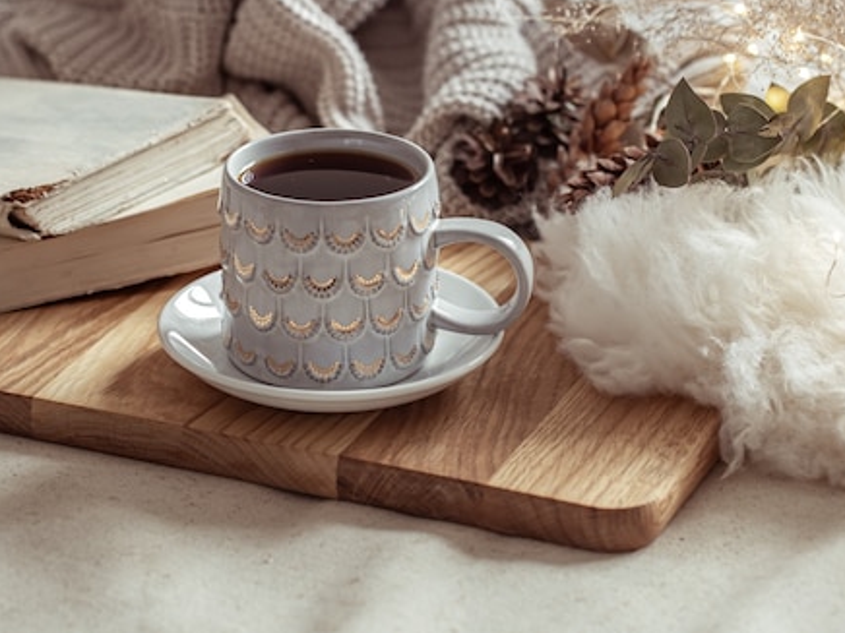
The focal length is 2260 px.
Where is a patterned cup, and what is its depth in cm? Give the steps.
Position in the image: (344, 264)
Endpoints: (223, 233), (522, 310)
Apparent span = √((522 - 223)² + (310 - 233)²) = 309 px
Real span ≈ 12.7 cm
Depth = focal length · real span / apparent span = 2260 · 12.7 / 309 = 92.9 cm
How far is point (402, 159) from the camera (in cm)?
95.2
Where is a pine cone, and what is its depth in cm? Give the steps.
Position in the image: (520, 144)
Endpoints: (469, 198), (574, 82)
Apparent span = √((574 - 469)² + (198 - 82)²) = 156 px
Real span ≈ 7.9 cm
Depth = focal length · real span / apparent span = 2260 · 7.9 / 156 = 114.4 cm
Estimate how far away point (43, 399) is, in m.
0.95
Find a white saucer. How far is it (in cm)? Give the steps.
Position in the image: (221, 374)
Endpoints: (163, 347), (485, 359)
Apparent span = √((485 - 163)² + (359 - 347)²) = 322 px
Real span ≈ 13.7 cm
Depth = focal length · real span / apparent span = 2260 · 13.7 / 322 = 96.2 cm
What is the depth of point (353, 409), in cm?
93.0
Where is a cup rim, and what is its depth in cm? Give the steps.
Position in the image: (332, 144)
Endpoints: (227, 159), (431, 157)
Apparent span = √((431 - 227)² + (159 - 157)²) = 204 px
Real span ≈ 8.6 cm
Depth = focal length · real span / apparent span = 2260 · 8.6 / 204 = 95.3 cm
